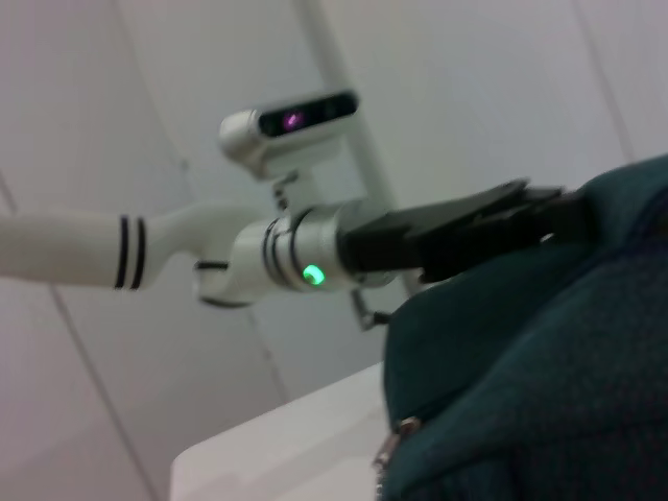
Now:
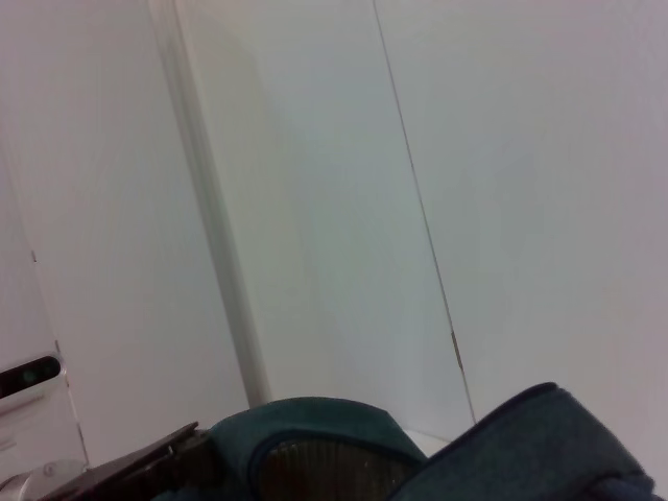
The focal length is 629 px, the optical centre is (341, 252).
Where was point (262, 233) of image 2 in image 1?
[398, 97]
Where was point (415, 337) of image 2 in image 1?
[586, 174]
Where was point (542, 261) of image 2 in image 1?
out of view
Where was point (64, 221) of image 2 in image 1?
[205, 115]
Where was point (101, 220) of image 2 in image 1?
[239, 109]
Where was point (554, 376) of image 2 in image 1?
out of view
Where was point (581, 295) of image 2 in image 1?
out of view
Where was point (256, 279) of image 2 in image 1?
[396, 149]
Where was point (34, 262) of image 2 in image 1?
[185, 158]
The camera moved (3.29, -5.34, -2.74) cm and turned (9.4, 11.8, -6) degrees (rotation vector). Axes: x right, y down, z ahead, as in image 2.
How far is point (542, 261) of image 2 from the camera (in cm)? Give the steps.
Same point in image 1: out of view, so can't triangulate
Depth ≈ 61.0 cm
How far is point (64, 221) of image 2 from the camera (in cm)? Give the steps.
Same point in image 1: (205, 115)
Lens distortion: small
Corrected for the turn = (205, 115) rotated by (-9.4, -11.8, 6) degrees = (77, 194)
Parallax in y = 194 - 221 = -27 px
Pixels from centre = 194 - 252 = -58 px
Depth = (focal length · move down - pixels from centre · move ahead) / parallax = (629 · (-5.34) - (-58) · (-2.74)) / (-27) = (-3358.86 - 158.92) / (-27) = -3517.78 / (-27) = 130.3 cm
